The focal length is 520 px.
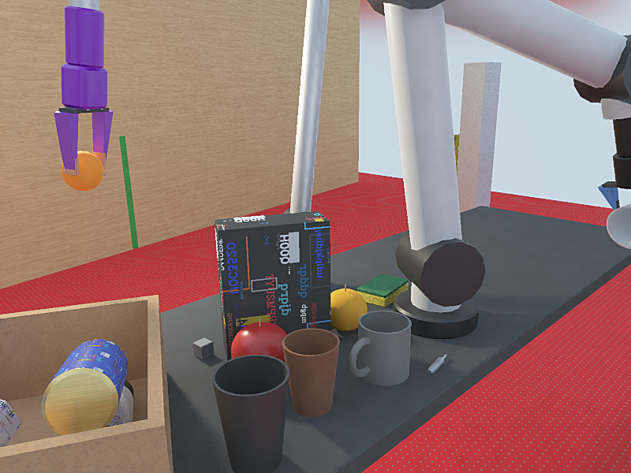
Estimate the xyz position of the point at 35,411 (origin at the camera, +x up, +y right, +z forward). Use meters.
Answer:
(-0.222, -0.356, 0.657)

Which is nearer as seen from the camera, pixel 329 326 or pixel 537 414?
pixel 329 326

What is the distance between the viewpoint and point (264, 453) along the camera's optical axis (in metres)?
0.533

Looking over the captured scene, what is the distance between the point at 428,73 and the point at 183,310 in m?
0.587

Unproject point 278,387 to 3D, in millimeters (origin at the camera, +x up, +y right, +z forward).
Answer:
(-150, -37, 514)

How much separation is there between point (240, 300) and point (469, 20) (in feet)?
1.704

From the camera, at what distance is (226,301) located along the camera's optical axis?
0.737m

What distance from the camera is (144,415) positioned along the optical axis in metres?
0.645

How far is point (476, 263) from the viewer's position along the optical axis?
81.0 centimetres

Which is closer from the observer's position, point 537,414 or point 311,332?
point 311,332

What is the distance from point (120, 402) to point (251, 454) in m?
0.171

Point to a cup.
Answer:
(311, 370)

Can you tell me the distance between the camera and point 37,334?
668 millimetres

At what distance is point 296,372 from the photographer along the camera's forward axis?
62.0cm

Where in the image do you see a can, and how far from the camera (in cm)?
[86, 389], 47.7 cm

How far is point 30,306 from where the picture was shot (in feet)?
8.532

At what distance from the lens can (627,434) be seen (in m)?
1.592

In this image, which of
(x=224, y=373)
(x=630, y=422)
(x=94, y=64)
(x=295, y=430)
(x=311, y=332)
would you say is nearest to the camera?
(x=224, y=373)

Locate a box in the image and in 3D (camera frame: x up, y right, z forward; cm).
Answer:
(274, 272), at (-5.2, -6.0, 74.5)

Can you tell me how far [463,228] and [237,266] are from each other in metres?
0.896
